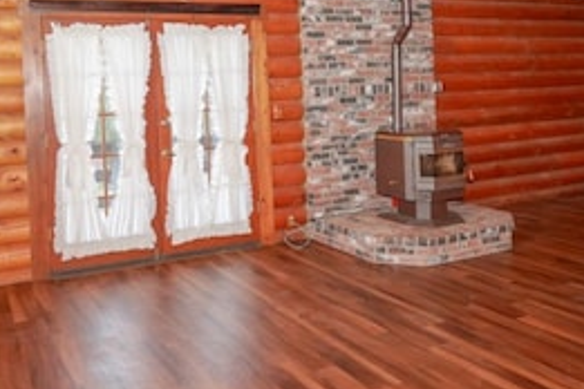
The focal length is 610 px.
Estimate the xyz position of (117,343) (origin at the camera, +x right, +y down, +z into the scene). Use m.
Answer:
(-1.05, 0.85, 3.78)

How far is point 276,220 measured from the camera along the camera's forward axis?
19.7ft

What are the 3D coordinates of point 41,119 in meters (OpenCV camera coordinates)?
(-2.05, -0.62, 4.80)

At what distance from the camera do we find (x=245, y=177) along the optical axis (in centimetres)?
581

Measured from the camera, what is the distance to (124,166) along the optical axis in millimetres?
5212

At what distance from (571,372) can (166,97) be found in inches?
142

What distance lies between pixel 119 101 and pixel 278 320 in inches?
91.4

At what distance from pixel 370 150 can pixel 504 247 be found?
158 centimetres

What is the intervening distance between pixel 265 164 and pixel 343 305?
192cm

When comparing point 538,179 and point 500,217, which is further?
point 538,179

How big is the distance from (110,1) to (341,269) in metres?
2.92

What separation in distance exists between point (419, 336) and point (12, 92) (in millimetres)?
3488

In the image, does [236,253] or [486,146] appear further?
[486,146]

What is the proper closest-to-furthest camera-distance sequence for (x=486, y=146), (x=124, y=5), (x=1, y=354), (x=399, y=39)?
(x=1, y=354), (x=124, y=5), (x=399, y=39), (x=486, y=146)

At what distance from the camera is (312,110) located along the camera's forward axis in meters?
6.00

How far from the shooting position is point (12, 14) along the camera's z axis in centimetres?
457

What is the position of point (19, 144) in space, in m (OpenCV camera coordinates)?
(-2.21, -0.42, 4.78)

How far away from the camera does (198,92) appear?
5448 mm

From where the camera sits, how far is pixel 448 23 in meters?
6.83

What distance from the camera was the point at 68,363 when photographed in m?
3.51

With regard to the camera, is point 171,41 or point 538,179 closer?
point 171,41

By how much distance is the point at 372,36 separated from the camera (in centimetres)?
625

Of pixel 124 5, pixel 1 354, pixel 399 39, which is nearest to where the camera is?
pixel 1 354
